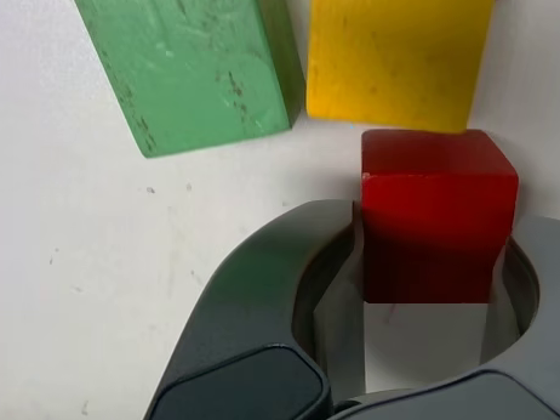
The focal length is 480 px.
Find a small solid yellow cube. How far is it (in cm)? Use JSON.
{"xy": [396, 39], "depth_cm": 10.8}
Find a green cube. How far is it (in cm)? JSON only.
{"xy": [198, 55], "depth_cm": 11.0}
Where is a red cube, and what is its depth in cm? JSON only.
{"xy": [438, 192], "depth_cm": 11.5}
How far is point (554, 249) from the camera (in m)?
0.09
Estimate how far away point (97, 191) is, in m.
0.17
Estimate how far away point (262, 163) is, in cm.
16.3
